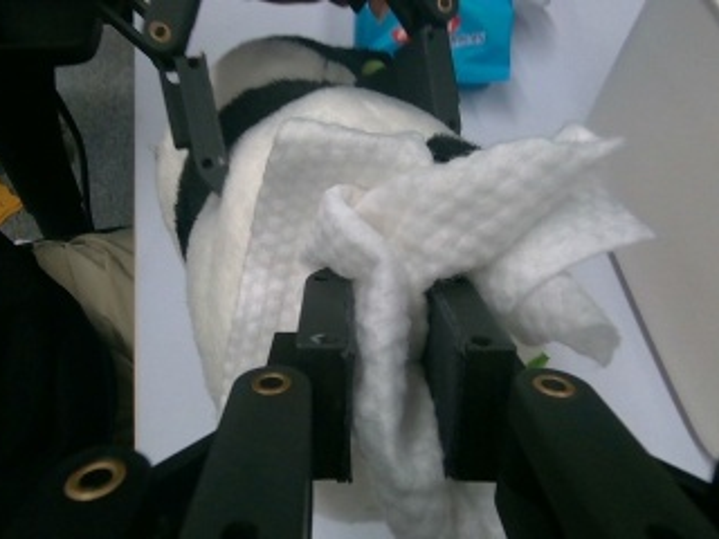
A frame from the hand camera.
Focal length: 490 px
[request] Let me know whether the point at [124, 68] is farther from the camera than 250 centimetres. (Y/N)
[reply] N
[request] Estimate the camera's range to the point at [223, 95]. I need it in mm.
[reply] 175 millimetres
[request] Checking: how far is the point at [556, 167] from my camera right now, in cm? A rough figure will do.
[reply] 9 centimetres
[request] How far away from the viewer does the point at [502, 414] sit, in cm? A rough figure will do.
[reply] 8 centimetres
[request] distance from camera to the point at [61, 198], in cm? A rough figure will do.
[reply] 54 centimetres
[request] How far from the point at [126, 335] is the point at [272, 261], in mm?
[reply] 358 millimetres
